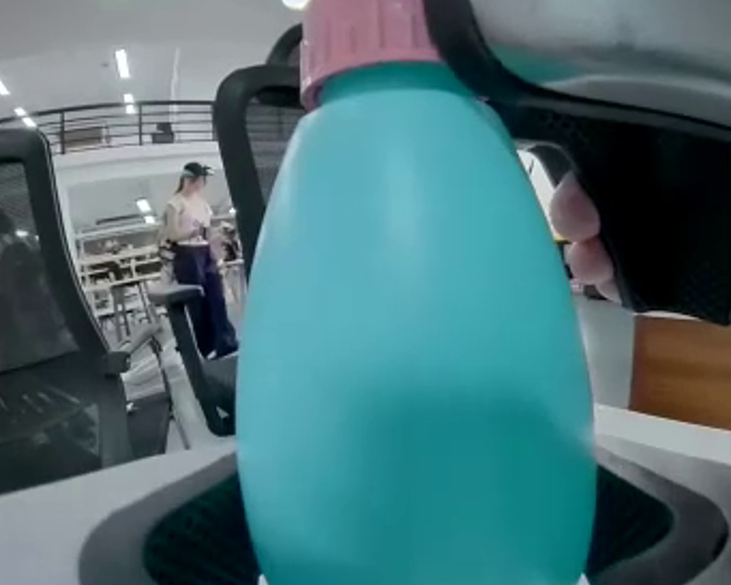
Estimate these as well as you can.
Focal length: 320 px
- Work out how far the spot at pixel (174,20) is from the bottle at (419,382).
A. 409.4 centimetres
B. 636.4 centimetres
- B
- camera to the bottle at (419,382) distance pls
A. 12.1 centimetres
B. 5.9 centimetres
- B
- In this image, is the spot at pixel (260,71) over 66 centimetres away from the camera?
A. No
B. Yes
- A
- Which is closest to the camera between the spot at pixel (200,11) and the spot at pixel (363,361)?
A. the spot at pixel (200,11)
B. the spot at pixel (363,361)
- B
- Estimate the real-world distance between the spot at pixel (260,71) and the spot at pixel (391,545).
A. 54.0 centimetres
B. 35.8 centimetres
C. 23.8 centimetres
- A
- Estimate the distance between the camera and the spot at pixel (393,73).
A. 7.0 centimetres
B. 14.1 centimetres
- A
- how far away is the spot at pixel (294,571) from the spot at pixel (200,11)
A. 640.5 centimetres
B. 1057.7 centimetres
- A
